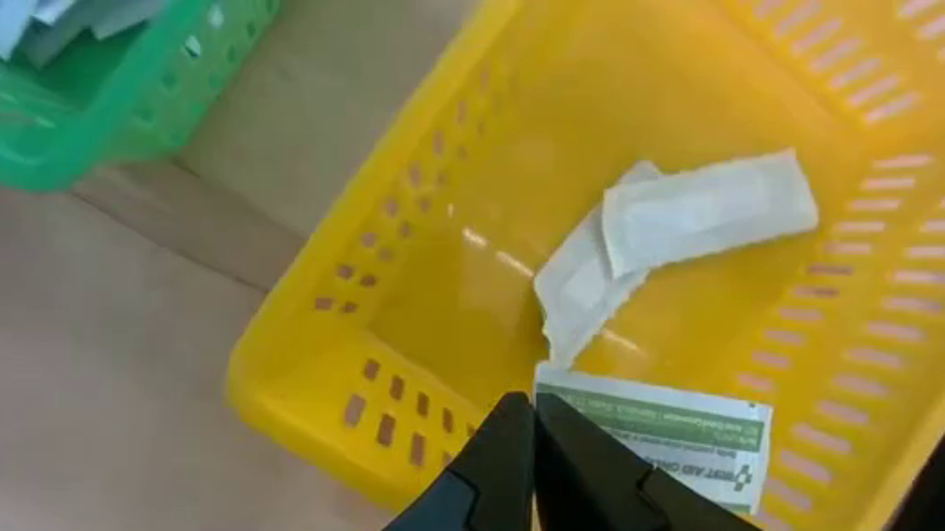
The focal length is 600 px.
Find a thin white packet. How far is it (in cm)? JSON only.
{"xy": [682, 217], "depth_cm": 15.3}
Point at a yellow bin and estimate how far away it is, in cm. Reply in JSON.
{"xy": [840, 324], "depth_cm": 14.2}
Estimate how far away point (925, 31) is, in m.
0.131
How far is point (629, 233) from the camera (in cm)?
15.1
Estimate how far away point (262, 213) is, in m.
0.140
